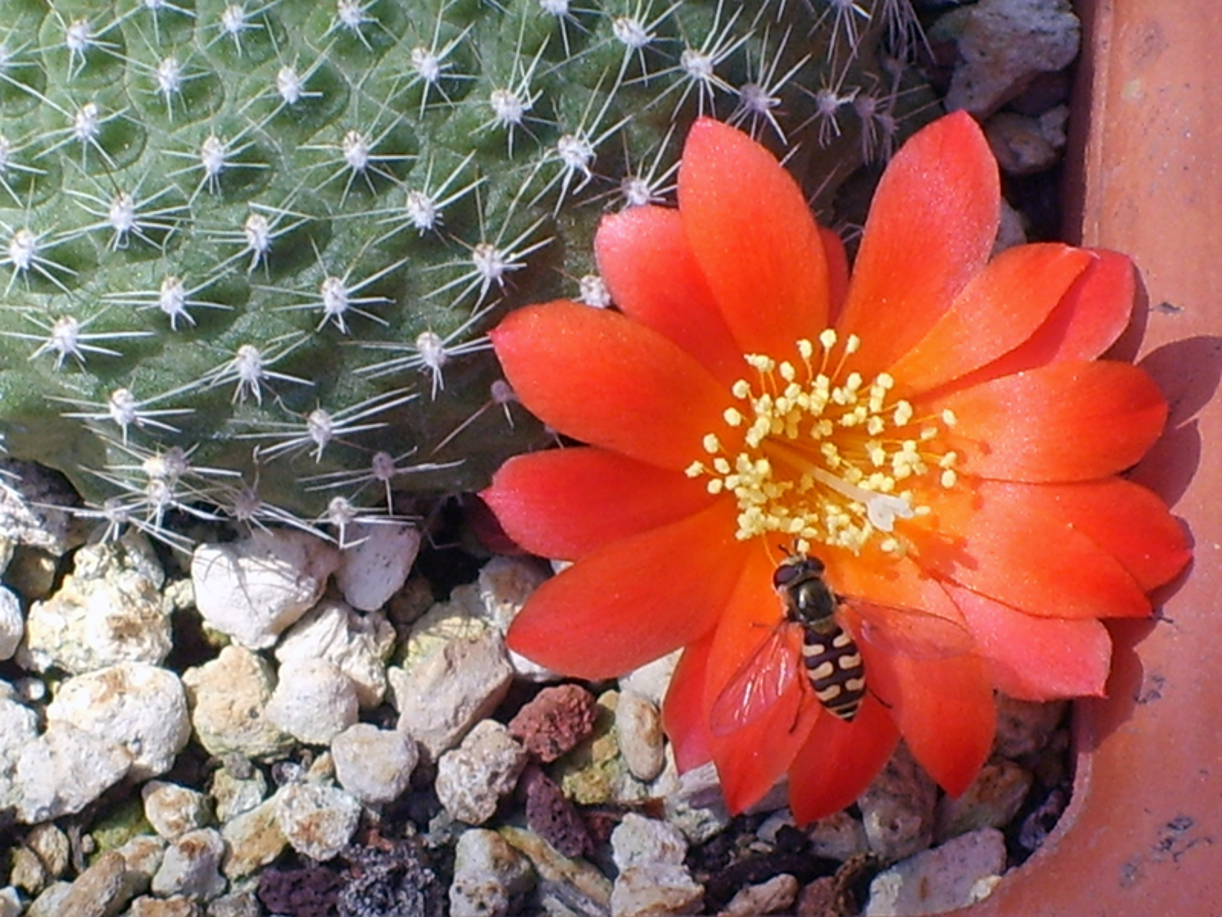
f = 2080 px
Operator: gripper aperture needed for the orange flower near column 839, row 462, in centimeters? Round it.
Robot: Approximately 4 centimeters.
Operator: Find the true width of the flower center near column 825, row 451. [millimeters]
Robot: Somewhere near 15 millimeters.
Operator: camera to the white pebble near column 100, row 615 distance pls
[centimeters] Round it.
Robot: Looks like 13 centimeters.
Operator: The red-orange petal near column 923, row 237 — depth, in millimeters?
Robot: Around 117 millimeters.
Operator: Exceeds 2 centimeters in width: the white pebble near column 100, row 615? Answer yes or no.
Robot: No.
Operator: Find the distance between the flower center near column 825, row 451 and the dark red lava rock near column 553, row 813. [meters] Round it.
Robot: About 0.03 meters apart.
